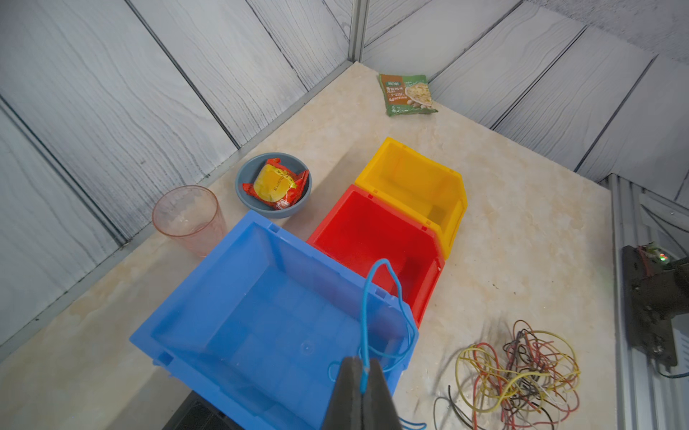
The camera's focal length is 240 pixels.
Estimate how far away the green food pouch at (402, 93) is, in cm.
63.8
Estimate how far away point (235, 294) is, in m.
0.305
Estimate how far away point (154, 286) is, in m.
0.326
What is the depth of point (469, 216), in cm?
46.2
